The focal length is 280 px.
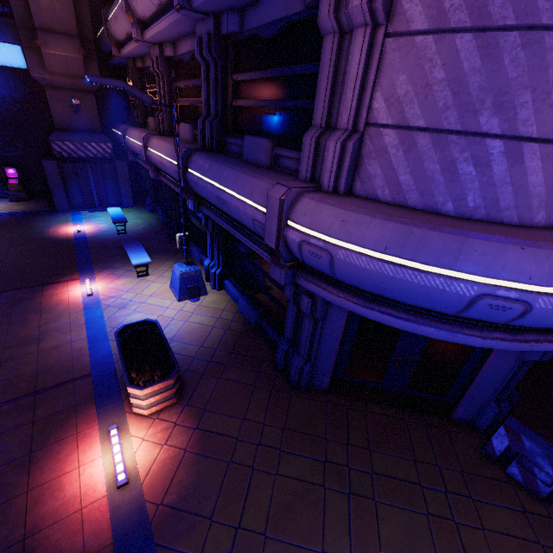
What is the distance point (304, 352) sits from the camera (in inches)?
249

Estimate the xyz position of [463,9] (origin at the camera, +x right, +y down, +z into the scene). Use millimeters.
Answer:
(2057, -2932, 3041)

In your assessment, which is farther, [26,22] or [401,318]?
[26,22]

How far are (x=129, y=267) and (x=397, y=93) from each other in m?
10.8

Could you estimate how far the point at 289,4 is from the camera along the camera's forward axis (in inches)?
193

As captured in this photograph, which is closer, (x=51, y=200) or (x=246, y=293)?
(x=246, y=293)

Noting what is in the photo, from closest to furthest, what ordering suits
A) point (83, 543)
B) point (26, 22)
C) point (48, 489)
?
point (83, 543)
point (48, 489)
point (26, 22)

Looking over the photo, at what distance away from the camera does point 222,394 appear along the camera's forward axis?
21.1 ft

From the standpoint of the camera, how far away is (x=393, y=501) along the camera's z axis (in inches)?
191

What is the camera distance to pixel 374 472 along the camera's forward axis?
5250mm

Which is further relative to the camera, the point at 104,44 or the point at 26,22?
the point at 104,44

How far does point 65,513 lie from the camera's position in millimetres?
4324

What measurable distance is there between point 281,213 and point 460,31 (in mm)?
2969

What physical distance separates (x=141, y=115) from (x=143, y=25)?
5.67m

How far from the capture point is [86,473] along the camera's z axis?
4.81 m

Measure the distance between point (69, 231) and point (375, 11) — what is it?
15439 millimetres

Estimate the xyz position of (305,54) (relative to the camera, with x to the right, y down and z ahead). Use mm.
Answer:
(529, -4049, 5051)

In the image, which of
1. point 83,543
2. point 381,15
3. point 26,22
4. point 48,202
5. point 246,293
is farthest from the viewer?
point 48,202

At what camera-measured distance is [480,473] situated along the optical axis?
5.39 meters

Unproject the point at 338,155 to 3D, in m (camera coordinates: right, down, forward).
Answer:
(0.93, -1.82, 4.17)

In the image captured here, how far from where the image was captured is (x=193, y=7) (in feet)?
20.7

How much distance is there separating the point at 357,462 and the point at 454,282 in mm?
4136

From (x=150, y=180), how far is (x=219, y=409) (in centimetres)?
1471
